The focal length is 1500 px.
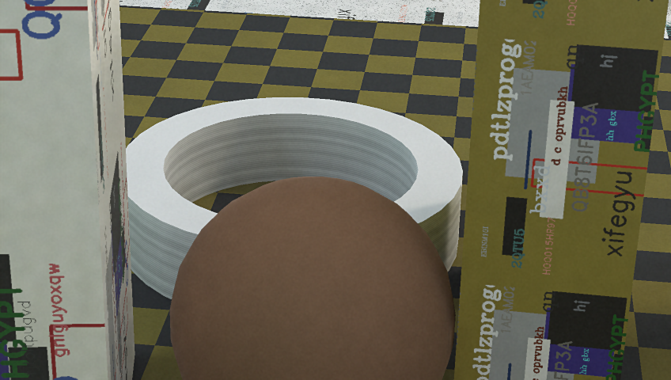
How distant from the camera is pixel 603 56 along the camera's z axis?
0.308 metres

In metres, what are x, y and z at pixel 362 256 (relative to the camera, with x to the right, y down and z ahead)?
(0.006, 0.014, 0.326)

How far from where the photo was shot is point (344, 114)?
48.4cm

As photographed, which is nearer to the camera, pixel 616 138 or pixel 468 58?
pixel 616 138

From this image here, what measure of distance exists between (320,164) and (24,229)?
0.200 metres

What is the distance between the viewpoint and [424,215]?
0.422 metres

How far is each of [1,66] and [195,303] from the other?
0.076 metres

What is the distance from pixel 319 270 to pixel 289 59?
27.7cm

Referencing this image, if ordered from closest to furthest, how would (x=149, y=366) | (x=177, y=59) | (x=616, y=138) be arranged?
(x=616, y=138) < (x=149, y=366) < (x=177, y=59)

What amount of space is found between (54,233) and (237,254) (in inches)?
1.78

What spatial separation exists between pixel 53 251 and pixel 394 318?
75 millimetres

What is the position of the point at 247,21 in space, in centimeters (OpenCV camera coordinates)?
(-3.7, -7.0, 62.7)

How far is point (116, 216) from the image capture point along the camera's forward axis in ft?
1.121

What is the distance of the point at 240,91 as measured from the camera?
560 millimetres

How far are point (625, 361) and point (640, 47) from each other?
0.122 metres

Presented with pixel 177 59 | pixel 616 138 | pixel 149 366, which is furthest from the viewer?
pixel 177 59

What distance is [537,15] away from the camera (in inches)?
12.06

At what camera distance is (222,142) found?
480 mm

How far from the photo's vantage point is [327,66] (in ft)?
1.917

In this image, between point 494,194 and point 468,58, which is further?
point 468,58

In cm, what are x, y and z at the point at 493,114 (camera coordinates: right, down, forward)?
(3.3, -1.6, 31.7)

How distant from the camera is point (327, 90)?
1.847 feet

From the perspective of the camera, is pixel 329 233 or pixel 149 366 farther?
pixel 149 366
